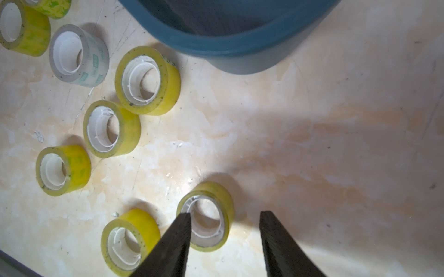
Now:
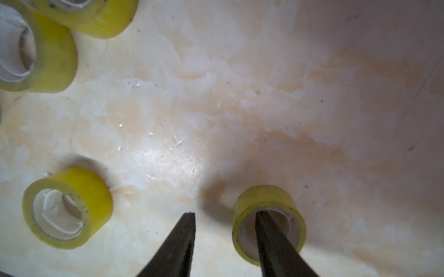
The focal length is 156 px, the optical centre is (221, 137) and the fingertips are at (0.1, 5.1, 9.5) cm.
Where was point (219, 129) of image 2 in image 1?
[242, 175]
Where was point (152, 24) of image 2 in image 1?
[190, 103]
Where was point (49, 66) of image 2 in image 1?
[126, 138]
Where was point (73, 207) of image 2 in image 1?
[132, 242]
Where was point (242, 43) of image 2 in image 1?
[255, 108]
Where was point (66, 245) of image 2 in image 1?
[127, 274]
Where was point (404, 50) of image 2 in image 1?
[398, 100]
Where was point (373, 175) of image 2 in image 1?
[398, 214]
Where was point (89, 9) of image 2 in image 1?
[152, 104]
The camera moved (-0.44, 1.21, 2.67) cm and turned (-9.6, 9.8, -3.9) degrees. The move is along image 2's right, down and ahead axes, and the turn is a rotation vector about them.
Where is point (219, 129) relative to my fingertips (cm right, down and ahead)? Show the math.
In image 1: (242, 175)
Lens distortion: small, but non-square pixels can throw off triangulation
Depth ≈ 10.0 cm
Right of the camera = (x - centre x) · depth / focal length = (219 - 221) · 10.0 / 156 = -0.1 cm
Down from the camera = (y - centre y) · depth / focal length = (129 - 137) · 10.0 / 156 = -0.5 cm
Offset = (right, down, depth) - fingertips = (-0.1, -0.5, 10.0) - (0.1, 5.1, 9.5) = (-0.2, -5.6, 0.5) cm
If I closed now, would that point be between the fingertips? no
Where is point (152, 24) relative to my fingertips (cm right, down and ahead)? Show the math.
In image 1: (190, 103)
Lens distortion: small, but non-square pixels can throw off triangulation
Depth ≈ 9.3 cm
Right of the camera ≈ -4.1 cm
Down from the camera ≈ -6.3 cm
Offset = (right, down, depth) - fingertips = (-4.1, -6.3, 9.3) - (0.1, 5.1, 9.5) = (-4.2, -11.4, -0.2) cm
If I closed now, would that point be between the fingertips? no
